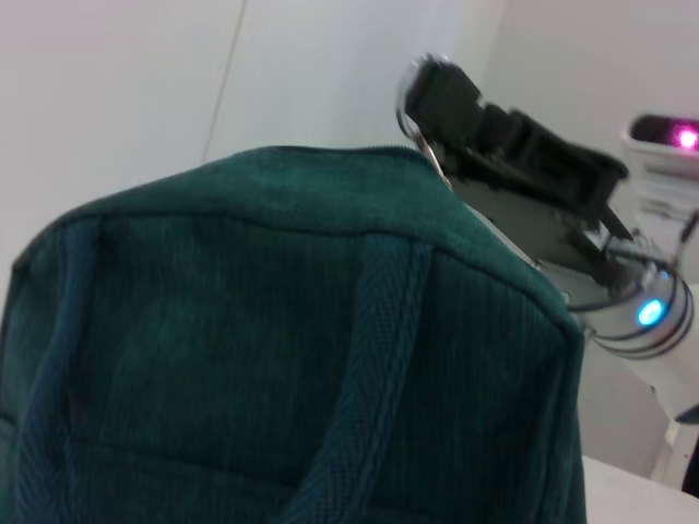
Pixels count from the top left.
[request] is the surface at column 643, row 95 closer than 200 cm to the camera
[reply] yes
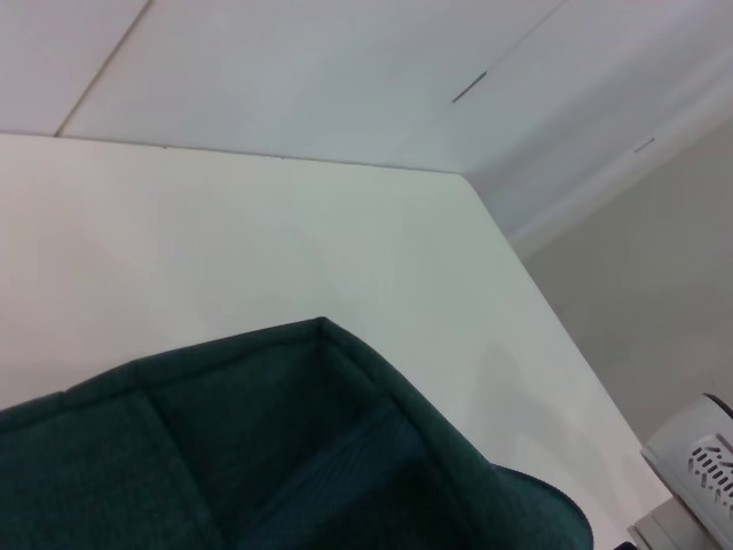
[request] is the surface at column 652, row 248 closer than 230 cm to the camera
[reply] yes
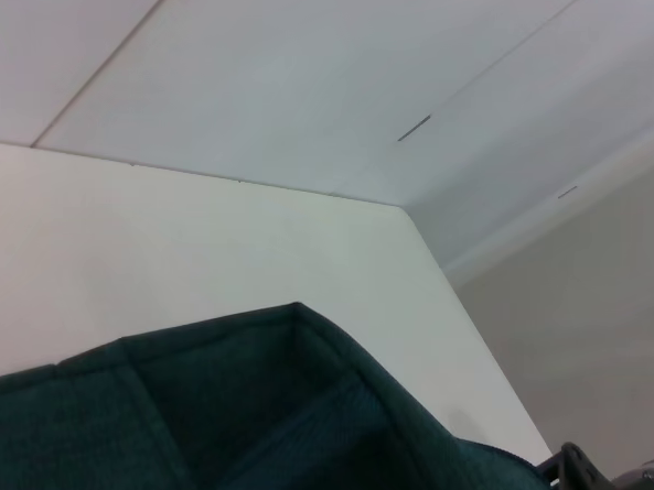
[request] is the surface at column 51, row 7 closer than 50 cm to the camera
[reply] yes
